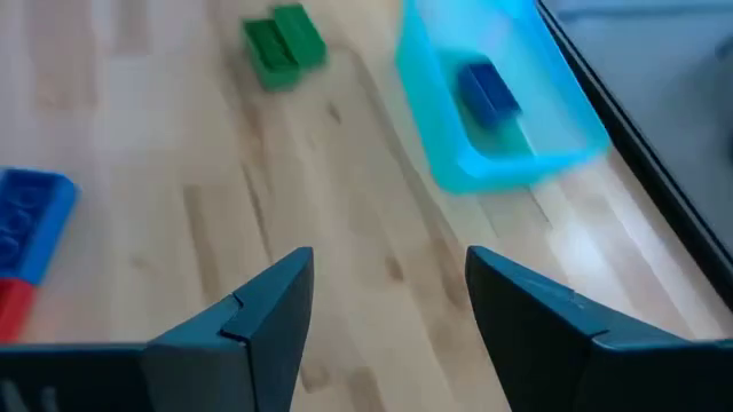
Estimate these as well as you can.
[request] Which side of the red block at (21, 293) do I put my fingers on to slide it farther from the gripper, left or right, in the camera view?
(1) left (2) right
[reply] (2) right
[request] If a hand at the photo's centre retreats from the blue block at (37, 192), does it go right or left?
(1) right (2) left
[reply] (1) right
